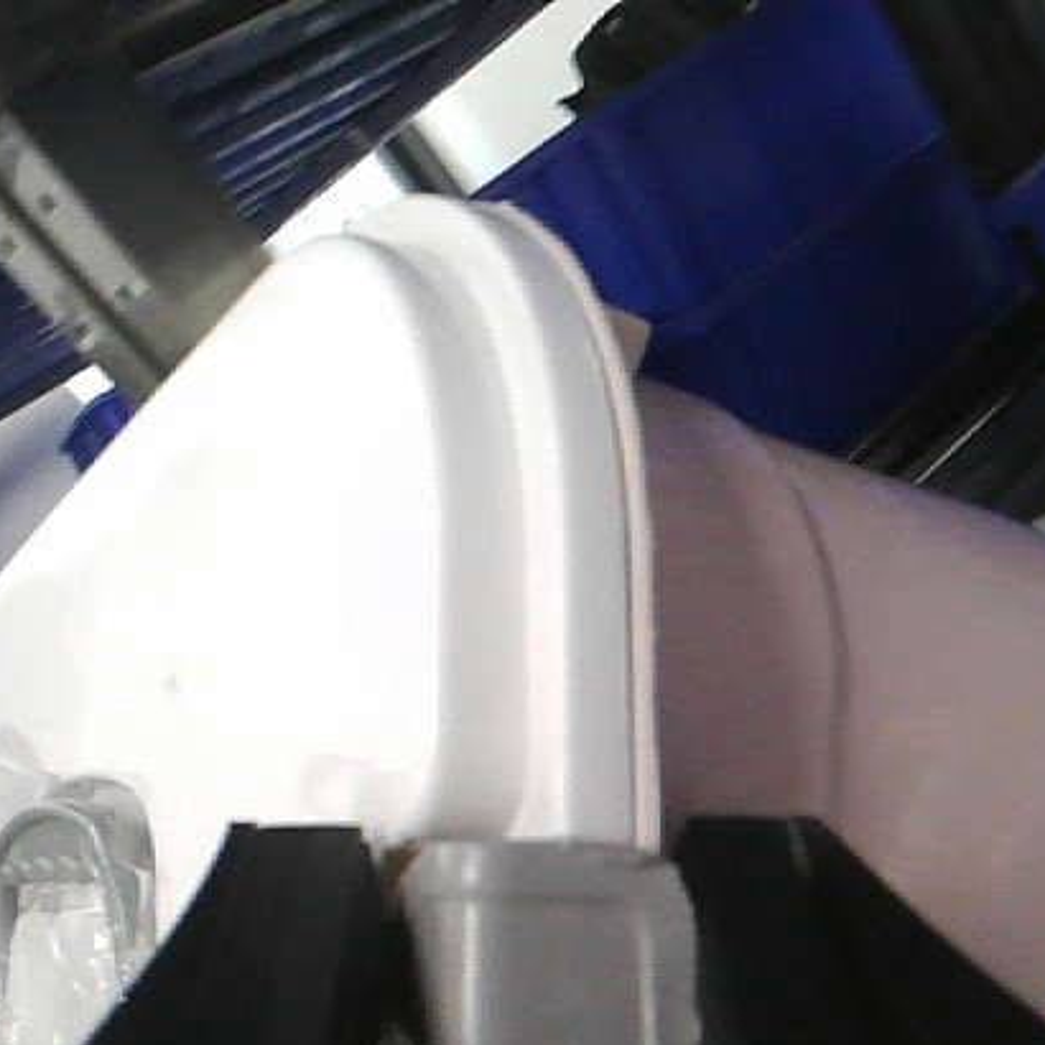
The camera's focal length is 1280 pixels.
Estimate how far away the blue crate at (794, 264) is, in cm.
90.6
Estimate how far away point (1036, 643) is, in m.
0.20
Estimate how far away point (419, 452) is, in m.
0.13
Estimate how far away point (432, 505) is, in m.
0.13
